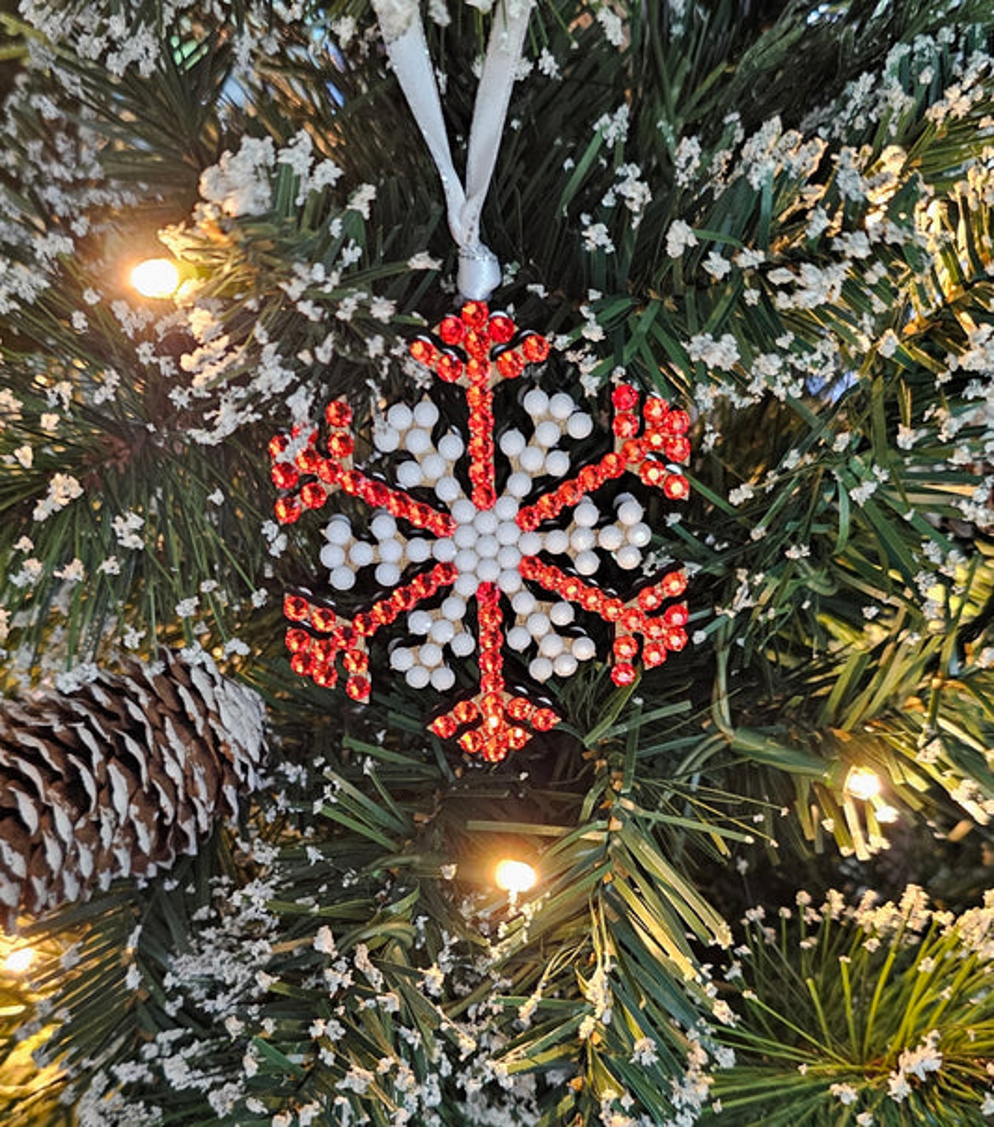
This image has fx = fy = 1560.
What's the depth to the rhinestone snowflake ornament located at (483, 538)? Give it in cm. It's 28.7 cm away.
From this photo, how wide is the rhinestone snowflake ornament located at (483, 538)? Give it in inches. Around 3.3 in, I'd say.
